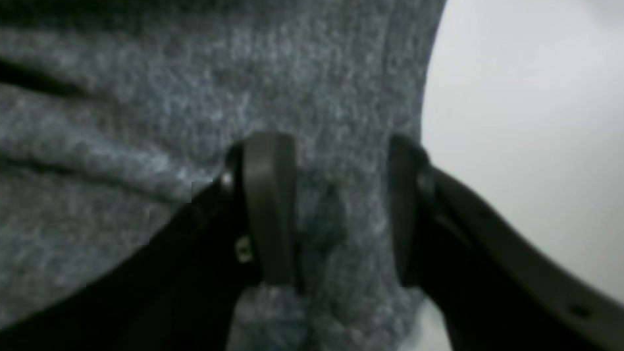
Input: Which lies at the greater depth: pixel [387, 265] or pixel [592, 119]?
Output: Pixel [592, 119].
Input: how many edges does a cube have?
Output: a cube has 12 edges.
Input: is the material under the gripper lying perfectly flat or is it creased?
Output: creased, with some folds
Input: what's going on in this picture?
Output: two dark gripper fingers are over a creased dark grey cloth lying on a pale surface.
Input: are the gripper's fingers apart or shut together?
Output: apart, so it's open
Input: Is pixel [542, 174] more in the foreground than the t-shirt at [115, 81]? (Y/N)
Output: N.
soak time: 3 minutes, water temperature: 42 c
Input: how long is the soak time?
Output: the soak time is 3 minutes.
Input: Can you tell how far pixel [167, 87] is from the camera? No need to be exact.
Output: 11 cm.
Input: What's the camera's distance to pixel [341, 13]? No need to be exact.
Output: 11 cm.
